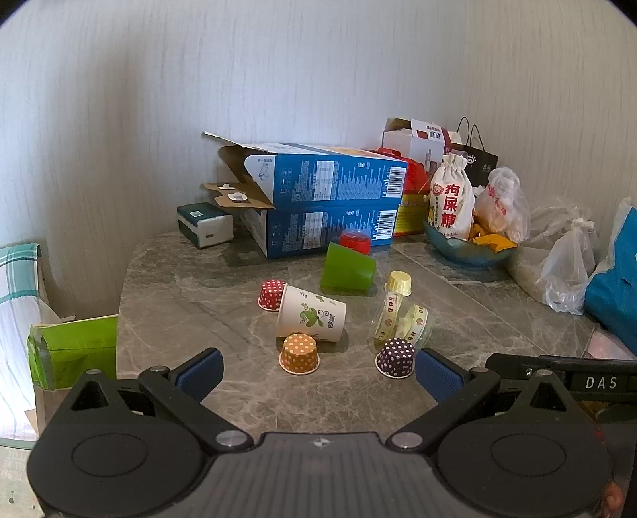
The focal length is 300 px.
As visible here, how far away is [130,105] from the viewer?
0.486 m

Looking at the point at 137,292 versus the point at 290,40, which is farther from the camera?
the point at 290,40

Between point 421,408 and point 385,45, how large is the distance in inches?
37.72

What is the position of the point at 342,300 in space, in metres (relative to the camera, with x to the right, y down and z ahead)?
(0.040, 0.027, 0.474)

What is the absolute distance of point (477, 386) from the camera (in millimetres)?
80

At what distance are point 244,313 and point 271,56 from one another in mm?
633

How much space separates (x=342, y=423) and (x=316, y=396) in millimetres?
44

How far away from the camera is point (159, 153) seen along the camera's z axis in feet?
1.905

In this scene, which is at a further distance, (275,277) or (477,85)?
(477,85)

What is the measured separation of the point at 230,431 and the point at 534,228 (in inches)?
30.80

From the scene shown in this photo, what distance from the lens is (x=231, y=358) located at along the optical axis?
34.4cm

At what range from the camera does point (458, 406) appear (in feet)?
0.232

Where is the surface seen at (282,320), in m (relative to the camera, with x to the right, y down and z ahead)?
(-0.042, 0.043, 0.347)

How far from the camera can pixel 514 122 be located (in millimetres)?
754

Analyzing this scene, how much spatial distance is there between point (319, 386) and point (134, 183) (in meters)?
0.621

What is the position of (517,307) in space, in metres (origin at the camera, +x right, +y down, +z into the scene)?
(0.398, 0.047, 0.494)

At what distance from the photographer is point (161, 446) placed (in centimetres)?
5.1

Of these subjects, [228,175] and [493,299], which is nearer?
[493,299]

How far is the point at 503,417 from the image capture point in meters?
0.060

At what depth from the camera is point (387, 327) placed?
1.170ft

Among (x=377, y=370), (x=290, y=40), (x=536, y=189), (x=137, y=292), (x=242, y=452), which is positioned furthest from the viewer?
(x=536, y=189)

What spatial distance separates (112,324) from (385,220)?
604 millimetres

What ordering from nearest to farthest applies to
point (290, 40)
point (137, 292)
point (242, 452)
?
point (242, 452) → point (137, 292) → point (290, 40)
